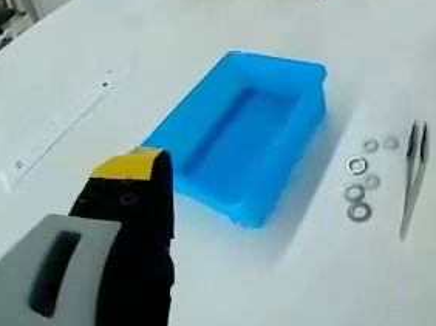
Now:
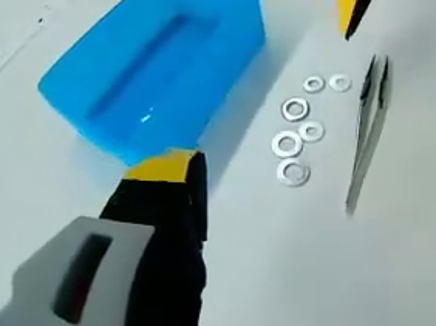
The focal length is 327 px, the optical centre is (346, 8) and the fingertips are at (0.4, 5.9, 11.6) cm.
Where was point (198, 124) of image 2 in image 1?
[281, 181]
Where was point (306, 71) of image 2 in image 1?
[363, 136]
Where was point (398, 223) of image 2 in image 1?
out of view
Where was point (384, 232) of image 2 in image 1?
[427, 253]
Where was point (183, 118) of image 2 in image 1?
[272, 178]
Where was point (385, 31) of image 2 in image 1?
[422, 95]
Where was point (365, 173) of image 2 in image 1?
[412, 210]
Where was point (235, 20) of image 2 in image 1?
[303, 99]
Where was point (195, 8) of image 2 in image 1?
[262, 84]
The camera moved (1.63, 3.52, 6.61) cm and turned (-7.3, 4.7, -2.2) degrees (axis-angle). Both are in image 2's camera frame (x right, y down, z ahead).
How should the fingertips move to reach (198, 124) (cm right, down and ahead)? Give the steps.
In image 1: (281, 181)
Lens distortion: too large to triangulate
Depth by eye ≈ 18.6 cm
Right of the camera ≈ -9.5 cm
Down from the camera ≈ 7.5 cm
From the fingertips = (right, down, depth) - fingertips = (-9.5, 7.5, 18.6) - (0.4, 5.9, 11.6) = (-9.9, 1.6, 7.0) cm
Would the fingertips close on that exact spot? no
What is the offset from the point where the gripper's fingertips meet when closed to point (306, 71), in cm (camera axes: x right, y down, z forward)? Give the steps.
In image 1: (363, 136)
Lens distortion: small
Without the rotation = (363, 136) rotated by (7.3, -4.7, 2.2) degrees = (332, 90)
Shift in x = 332 - 306 = 26 px
Pixels from centre = 332 - 346 = -14 px
Depth = (focal length * move right - pixels from centre * move ahead) / shift = (327 * 1.63 - (-14) * 6.61) / 26 = (533.01 - (-92.54)) / 26 = 625.55 / 26 = 24.1 cm
Right of the camera = (x - centre x) * depth / focal length = (306 - 346) * 24.1 / 327 = -2.9 cm
Down from the camera = (y - centre y) * depth / focal length = (71 - 8) * 24.1 / 327 = 4.6 cm
From the fingertips = (right, down, depth) - fingertips = (-2.9, 4.6, 24.1) - (0.4, 5.9, 11.6) = (-3.3, -1.3, 12.5) cm
Would the fingertips close on that exact spot? no
